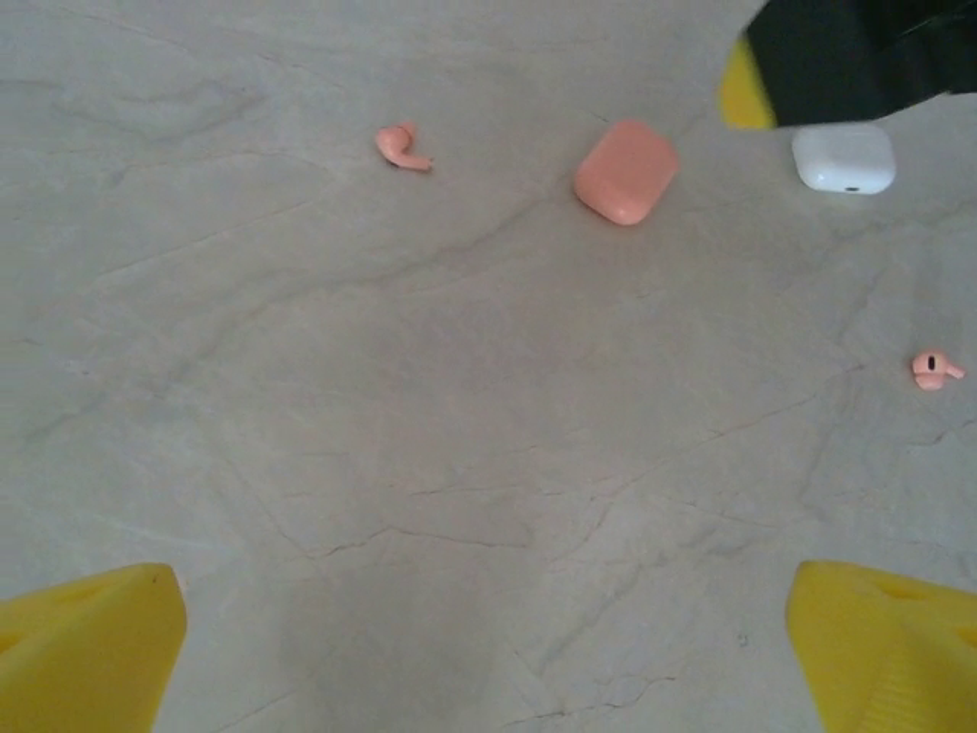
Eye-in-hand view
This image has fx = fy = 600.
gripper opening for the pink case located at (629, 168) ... 43 mm
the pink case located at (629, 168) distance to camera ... 317 mm
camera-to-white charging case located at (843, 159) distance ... 344 mm
